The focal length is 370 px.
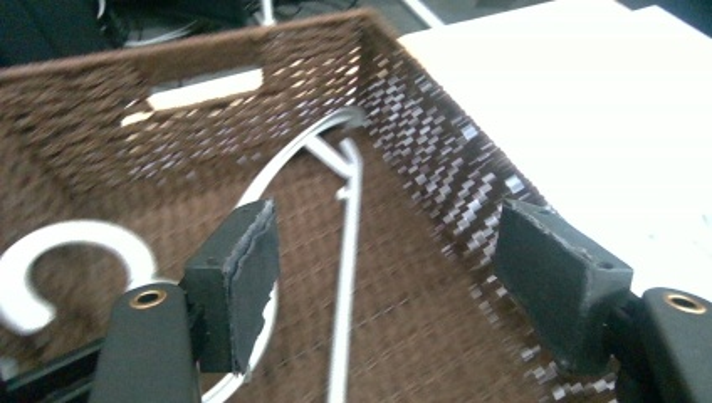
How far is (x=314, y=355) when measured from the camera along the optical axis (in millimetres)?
247

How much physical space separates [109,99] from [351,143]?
0.633 feet

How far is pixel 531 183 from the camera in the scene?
0.198m

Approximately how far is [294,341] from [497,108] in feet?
1.113

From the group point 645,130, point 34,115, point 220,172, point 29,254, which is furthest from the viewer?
point 645,130

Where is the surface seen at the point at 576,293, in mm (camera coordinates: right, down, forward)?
(43, 18, 70)

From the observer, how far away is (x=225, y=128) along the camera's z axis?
0.307 metres

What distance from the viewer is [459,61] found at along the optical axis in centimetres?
46.7

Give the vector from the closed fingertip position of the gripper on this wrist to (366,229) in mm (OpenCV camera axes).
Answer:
(-1, 15, 191)

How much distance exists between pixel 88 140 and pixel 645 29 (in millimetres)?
730

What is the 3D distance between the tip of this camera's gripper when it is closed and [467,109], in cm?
14.5

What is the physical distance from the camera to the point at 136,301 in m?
0.065

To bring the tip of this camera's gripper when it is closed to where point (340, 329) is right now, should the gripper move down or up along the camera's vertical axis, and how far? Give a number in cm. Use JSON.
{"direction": "down", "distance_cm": 8.2}

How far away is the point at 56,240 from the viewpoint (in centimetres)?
19.0

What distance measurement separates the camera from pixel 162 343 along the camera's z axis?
5.5cm

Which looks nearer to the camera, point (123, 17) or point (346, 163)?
point (346, 163)

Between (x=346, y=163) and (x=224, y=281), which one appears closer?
(x=224, y=281)

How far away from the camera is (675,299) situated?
0.061 m

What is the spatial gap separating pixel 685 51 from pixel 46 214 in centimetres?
76.9

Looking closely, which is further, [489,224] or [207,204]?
[207,204]

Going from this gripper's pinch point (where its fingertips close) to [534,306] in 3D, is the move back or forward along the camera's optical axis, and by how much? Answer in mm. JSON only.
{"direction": "back", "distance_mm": 31}

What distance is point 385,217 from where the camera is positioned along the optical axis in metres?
0.312

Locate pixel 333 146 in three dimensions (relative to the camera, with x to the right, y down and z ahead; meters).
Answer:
(-0.022, -0.052, 0.348)

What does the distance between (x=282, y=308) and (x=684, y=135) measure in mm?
491

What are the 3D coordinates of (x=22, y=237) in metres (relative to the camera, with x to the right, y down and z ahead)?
(-0.180, 0.019, 0.195)

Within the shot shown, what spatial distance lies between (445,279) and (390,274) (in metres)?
0.044

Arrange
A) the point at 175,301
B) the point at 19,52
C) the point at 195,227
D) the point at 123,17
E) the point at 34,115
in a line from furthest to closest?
the point at 123,17 > the point at 19,52 > the point at 195,227 > the point at 34,115 > the point at 175,301
